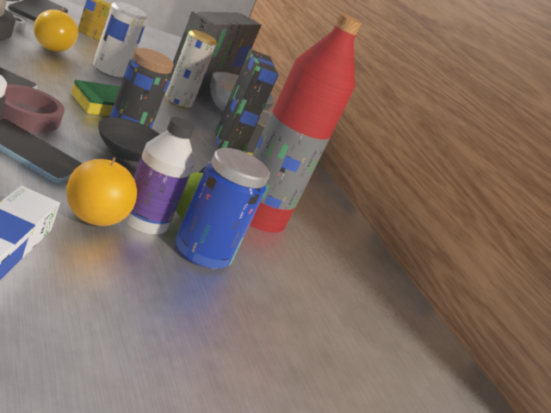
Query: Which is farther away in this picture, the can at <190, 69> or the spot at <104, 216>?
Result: can at <190, 69>
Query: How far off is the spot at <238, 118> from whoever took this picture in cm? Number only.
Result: 115.1
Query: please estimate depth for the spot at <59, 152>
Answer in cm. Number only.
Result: 93.6
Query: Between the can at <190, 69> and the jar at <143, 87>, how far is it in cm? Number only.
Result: 21.9
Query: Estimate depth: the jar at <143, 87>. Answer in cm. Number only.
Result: 105.3
